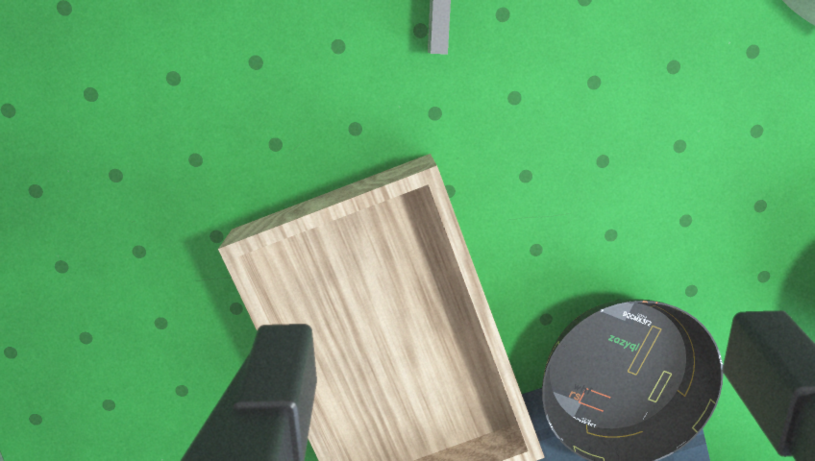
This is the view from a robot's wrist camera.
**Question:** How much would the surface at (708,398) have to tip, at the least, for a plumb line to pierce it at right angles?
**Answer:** 73 degrees

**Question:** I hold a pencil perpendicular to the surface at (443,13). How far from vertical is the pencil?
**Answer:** 0 degrees

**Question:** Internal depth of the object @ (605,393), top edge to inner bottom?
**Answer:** 0.03 m

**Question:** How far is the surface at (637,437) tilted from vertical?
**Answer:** 24 degrees

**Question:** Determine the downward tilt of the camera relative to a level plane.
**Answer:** 74 degrees

